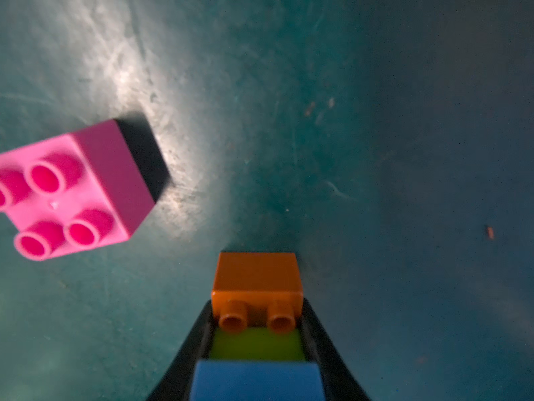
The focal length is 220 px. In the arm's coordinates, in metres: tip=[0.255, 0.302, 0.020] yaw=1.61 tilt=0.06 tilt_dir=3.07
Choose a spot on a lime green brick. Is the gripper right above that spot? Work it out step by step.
Lime green brick: at (257, 345)
Spot straight below the gripper: (260, 301)
Error right in the picture ≈ -0.002 m
Error up in the picture ≈ 0.015 m (measured in the arm's xy plane; from this camera angle, the point appears below the landing spot)
Picture right, in the arm's axes = (cos(yaw), sin(yaw)) = (cos(1.61), sin(1.61)) = (-0.039, 0.999)
Picture up, in the arm's axes = (-sin(yaw), cos(yaw)) = (-0.999, -0.039)
Move = error right × picture right + error up × picture up = -0.002 × (-0.039, 0.999) + 0.015 × (-0.999, -0.039) = (-0.015, -0.003) m
New position = tip + move = (0.255, 0.302) + (-0.015, -0.003) = (0.240, 0.299) m
Distance to move = √((-0.015)² + (-0.003)²) = 0.015 m
Lined up (within 0.02 m)? 0.015 < 0.02, so yes
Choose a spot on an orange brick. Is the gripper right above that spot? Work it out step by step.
Orange brick: at (255, 278)
Spot straight below the gripper: (260, 301)
Error right in the picture ≈ -0.003 m
Error up in the picture ≈ 0.027 m
Picture right, in the arm's axes = (cos(yaw), sin(yaw)) = (cos(1.61), sin(1.61)) = (-0.039, 0.999)
Picture up, in the arm's axes = (-sin(yaw), cos(yaw)) = (-0.999, -0.039)
Move = error right × picture right + error up × picture up = -0.003 × (-0.039, 0.999) + 0.027 × (-0.999, -0.039) = (-0.027, -0.004) m
New position = tip + move = (0.255, 0.302) + (-0.027, -0.004) = (0.228, 0.298) m
Distance to move = √((-0.027)² + (-0.004)²) = 0.027 m
Lined up (within 0.02 m)? 0.027 ≥ 0.02, so no
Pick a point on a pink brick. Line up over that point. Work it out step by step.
Pink brick: at (70, 187)
Spot straight below the gripper: (260, 301)
Error right in the picture ≈ -0.053 m
Error up in the picture ≈ 0.062 m
Picture right, in the arm's axes = (cos(yaw), sin(yaw)) = (cos(1.61), sin(1.61)) = (-0.039, 0.999)
Picture up, in the arm's axes = (-sin(yaw), cos(yaw)) = (-0.999, -0.039)
Move = error right × picture right + error up × picture up = -0.053 × (-0.039, 0.999) + 0.062 × (-0.999, -0.039) = (-0.060, -0.055) m
New position = tip + move = (0.255, 0.302) + (-0.060, -0.055) = (0.195, 0.247) m
Distance to move = √((-0.060)² + (-0.055)²) = 0.081 m
Already lined up (within 0.02 m)? 0.081 ≥ 0.02, so no
